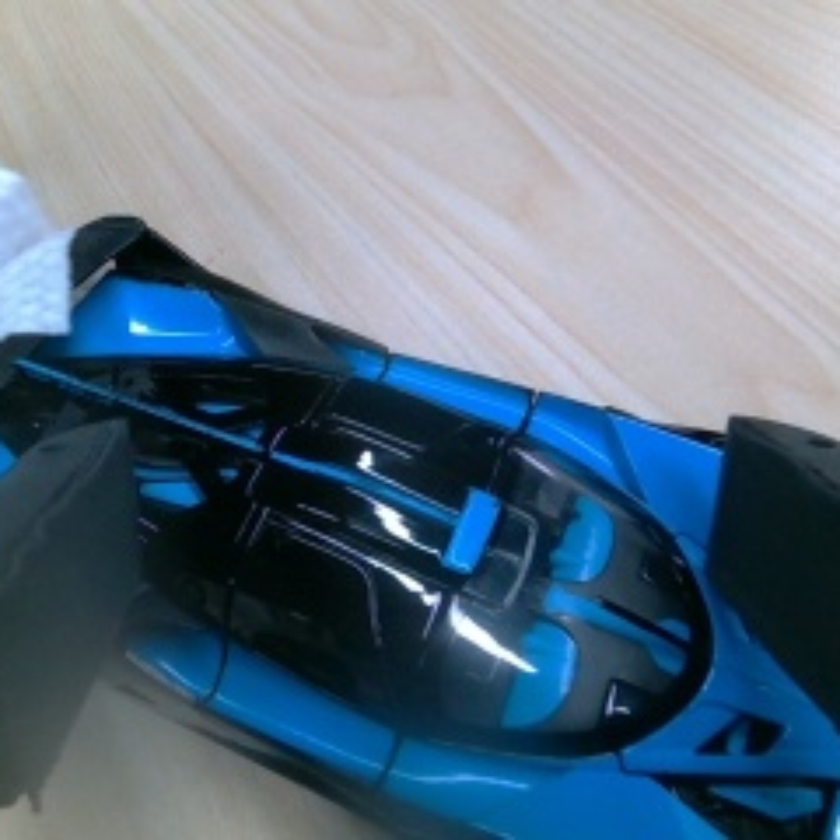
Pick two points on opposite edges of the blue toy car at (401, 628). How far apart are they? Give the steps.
Physical size ≈ 6.3 cm
Endpoints: (340, 796), (492, 382)
Size in pixels = √((492 - 340)² + (796 - 382)²) = 441 px
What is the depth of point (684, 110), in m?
0.192
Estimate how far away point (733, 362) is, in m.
0.147
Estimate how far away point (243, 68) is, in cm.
22.1
